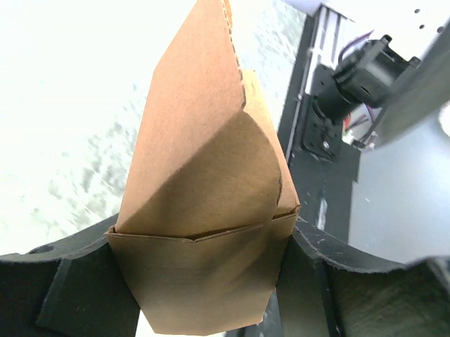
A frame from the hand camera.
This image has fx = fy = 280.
From the wrist camera view, how far is the brown box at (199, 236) from the fingertips?
a. 0.037 metres
b. 0.062 metres
-> b.
